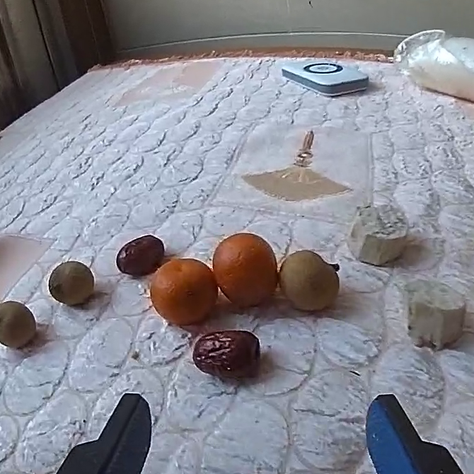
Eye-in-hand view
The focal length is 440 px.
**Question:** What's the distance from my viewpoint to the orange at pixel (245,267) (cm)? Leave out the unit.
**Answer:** 19.5

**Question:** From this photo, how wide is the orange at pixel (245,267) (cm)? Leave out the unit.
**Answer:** 2.9

